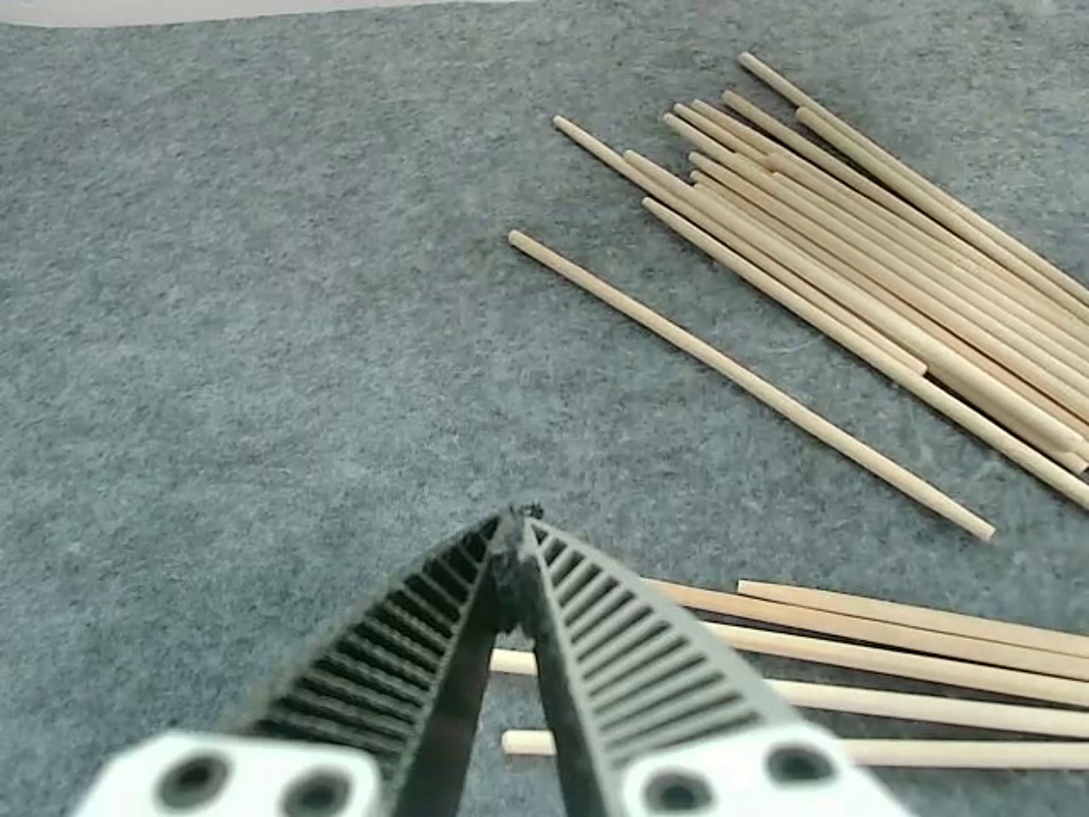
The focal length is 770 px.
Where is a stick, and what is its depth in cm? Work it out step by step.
Pixel: (761, 390)
Edges: (510, 232), (991, 535)
Span in the image = sqrt((991 - 510)^2 + (535 - 232)^2) = 568 px
Actual span ≈ 19.5 cm
Distance = focal length * actual span / span in the image = 770 * 19.5 / 568 = 26.4 cm
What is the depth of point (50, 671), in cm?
22.1
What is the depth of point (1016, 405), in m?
0.23
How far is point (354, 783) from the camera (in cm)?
7.2
